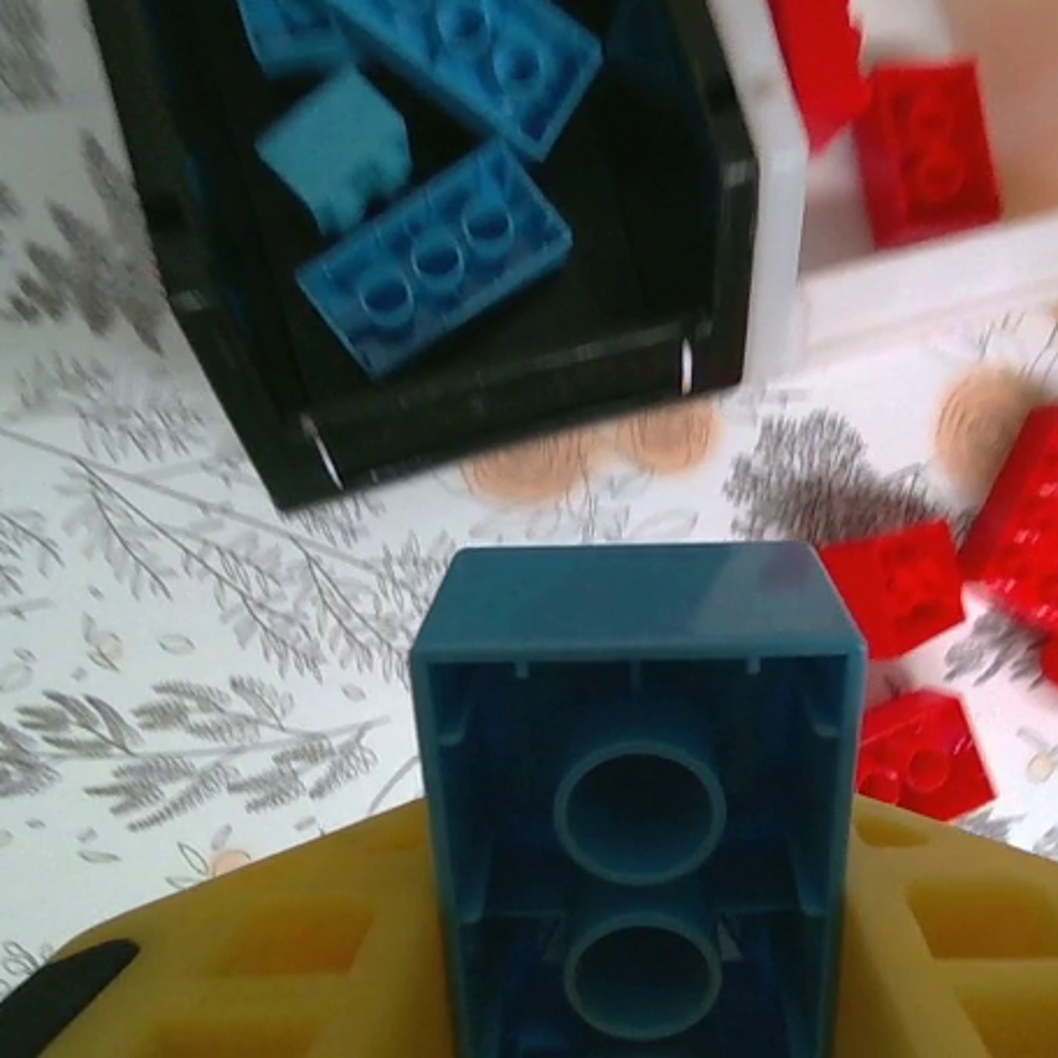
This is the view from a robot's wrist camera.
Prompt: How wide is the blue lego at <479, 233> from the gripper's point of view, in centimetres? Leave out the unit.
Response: 3.4

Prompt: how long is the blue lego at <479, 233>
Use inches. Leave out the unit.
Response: 2.5

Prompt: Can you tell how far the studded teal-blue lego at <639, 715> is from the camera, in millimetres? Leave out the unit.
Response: 73

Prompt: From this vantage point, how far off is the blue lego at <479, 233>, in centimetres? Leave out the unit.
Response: 23.2

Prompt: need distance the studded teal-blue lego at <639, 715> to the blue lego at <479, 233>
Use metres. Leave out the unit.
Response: 0.185

